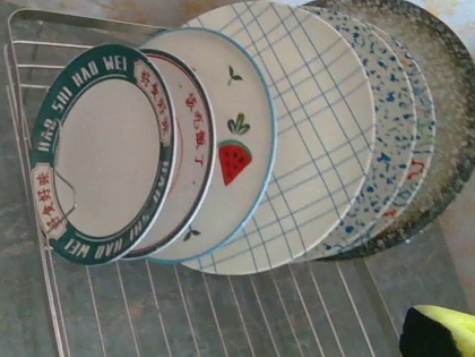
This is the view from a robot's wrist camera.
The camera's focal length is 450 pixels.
Pushing it away from the image centre, which direction does the green-rimmed plate located at (106, 153) go: right or left? Left.
If the picture stays fixed, which way must the frame move to put the plaid plate located at (321, 130) in the centre, right or left? Right.
Is it true that the part of the dark speckled plate located at (454, 79) is anywhere but the right half of the image? No.
